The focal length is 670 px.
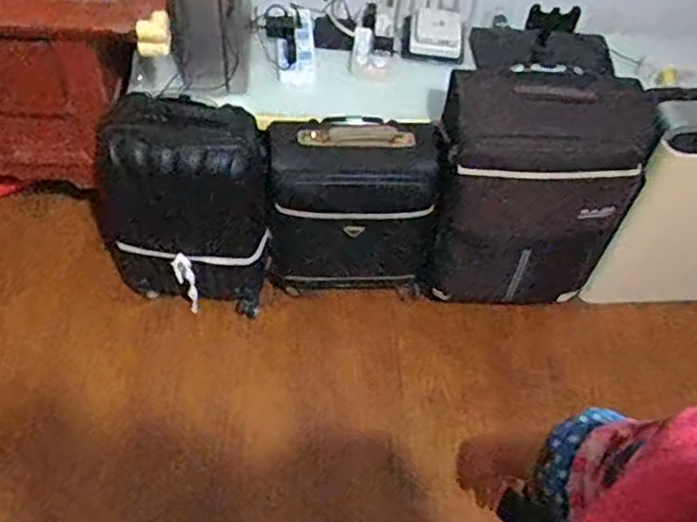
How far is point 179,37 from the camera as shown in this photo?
1612 millimetres

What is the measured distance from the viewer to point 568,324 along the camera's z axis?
1898 millimetres

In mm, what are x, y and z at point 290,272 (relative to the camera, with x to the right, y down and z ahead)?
(-159, 31, 1842)

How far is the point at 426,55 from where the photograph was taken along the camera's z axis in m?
1.826

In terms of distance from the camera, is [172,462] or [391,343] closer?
[172,462]

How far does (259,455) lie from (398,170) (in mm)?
835

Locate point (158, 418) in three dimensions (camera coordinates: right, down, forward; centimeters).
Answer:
(-48.3, 40.0, 171.7)

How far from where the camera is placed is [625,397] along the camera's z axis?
72.58 inches

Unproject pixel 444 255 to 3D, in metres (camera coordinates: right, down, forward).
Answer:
(0.255, -0.015, 1.787)

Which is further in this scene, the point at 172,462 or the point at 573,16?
the point at 573,16

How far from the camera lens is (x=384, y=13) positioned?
2032mm

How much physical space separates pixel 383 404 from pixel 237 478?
1.422 feet

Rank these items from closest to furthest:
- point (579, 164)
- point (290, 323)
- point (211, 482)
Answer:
1. point (579, 164)
2. point (211, 482)
3. point (290, 323)

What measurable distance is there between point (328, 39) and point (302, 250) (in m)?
0.600

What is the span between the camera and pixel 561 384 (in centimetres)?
185.5

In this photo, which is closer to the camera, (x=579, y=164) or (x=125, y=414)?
(x=579, y=164)

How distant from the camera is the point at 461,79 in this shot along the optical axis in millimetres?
1509

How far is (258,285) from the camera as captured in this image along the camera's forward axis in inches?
73.97

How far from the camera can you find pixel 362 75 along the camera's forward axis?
184.0cm

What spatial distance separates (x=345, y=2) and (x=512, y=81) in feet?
2.543

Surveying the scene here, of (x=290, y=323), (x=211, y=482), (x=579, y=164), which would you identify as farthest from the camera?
(x=290, y=323)

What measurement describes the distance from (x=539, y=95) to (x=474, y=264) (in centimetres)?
51.8

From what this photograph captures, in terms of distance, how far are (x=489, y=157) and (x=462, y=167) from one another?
78 millimetres
